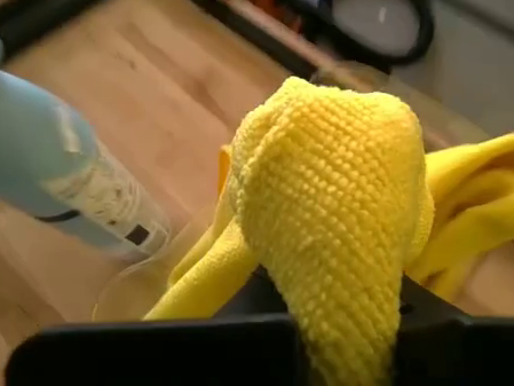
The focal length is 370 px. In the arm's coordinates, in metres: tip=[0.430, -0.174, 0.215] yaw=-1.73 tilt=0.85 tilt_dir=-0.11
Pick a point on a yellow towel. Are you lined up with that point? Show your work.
Yellow towel: at (333, 203)
Spot straight below the gripper: (324, 244)
Gap right in the image: about 0.000 m
Gap up in the image: about -0.007 m (measured parallel to the ground, though from here the point appears above the landing spot)
Image right, in the arm's axes = (cos(yaw), sin(yaw)) = (cos(-1.73), sin(-1.73)) = (-0.159, -0.987)
Image up, in the arm's axes = (-sin(yaw), cos(yaw)) = (0.987, -0.159)
Move = gap right * image right + gap up * image up = 0.000 * (-0.159, -0.987) + (-0.007) * (0.987, -0.159) = (-0.007, 0.001) m
Target = tip + move = (0.430, -0.174) + (-0.007, 0.001) = (0.423, -0.173) m
Length of the move = sqrt((-0.007)^2 + 0.001^2) = 0.007 m
Lined up (within 0.02 m)? 0.007 < 0.02, so yes
